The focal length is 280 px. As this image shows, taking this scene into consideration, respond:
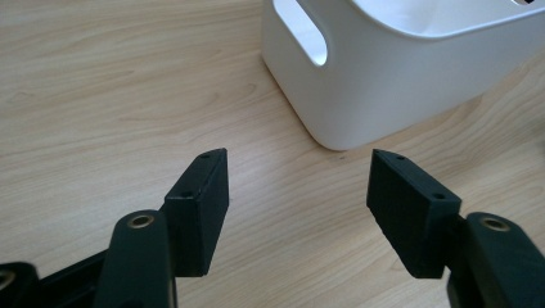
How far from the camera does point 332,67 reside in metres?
0.20

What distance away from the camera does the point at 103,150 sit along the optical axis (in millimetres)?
249

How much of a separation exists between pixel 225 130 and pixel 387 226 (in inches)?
8.19

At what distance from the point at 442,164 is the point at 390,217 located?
9.74 inches

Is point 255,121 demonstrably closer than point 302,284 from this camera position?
No

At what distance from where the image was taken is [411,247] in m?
0.08

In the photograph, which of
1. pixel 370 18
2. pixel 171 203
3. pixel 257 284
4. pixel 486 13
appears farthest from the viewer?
pixel 486 13

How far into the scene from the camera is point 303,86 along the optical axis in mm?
247

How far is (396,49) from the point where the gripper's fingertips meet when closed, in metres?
0.10

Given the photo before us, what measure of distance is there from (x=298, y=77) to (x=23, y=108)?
10.10 inches

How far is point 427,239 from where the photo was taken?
72mm

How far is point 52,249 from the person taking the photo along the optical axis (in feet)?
0.68

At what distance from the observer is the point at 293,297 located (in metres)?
0.21

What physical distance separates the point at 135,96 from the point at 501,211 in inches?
15.10

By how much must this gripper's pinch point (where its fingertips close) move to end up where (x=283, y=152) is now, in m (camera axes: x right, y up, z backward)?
(0.001, 0.010, -0.159)

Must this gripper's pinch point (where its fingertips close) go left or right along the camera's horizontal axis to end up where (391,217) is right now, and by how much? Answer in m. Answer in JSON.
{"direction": "right", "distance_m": 0.028}

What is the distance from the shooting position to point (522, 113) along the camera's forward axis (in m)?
0.34

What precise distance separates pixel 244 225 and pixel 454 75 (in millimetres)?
206

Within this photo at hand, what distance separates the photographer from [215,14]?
353mm

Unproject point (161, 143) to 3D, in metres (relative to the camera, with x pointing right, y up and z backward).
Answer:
(-0.104, 0.011, -0.260)

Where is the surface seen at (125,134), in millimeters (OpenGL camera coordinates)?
(-137, 19, -259)

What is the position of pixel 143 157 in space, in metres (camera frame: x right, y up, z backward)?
(-0.117, -0.003, -0.251)

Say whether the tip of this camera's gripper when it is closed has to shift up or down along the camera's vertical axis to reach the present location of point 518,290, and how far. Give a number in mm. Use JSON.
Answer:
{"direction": "down", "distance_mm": 16}

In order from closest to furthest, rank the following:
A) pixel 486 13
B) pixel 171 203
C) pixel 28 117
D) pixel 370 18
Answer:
pixel 171 203 → pixel 370 18 → pixel 28 117 → pixel 486 13

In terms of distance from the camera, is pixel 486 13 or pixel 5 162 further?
pixel 486 13

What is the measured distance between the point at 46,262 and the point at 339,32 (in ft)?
0.86

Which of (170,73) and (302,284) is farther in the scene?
(170,73)
